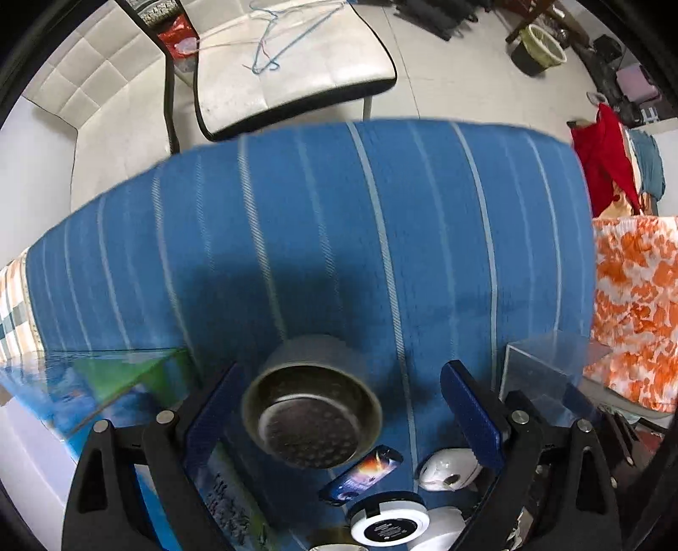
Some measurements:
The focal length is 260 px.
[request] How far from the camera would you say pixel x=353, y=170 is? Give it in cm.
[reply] Estimated at 10.9 cm.
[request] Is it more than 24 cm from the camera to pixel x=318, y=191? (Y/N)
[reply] N
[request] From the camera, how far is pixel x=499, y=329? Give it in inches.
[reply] Somewhere near 4.9 in.
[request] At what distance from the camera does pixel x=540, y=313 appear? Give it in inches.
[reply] 4.9 in.
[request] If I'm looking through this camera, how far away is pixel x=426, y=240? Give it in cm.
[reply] I'd estimate 11.5 cm.
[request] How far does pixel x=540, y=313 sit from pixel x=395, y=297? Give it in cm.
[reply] I get 9.7 cm.
